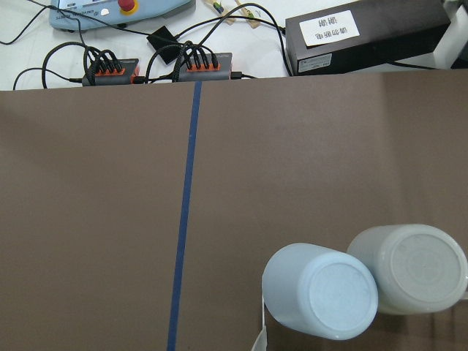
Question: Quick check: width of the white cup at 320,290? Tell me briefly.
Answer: About 0.058 meters, judging by the image.

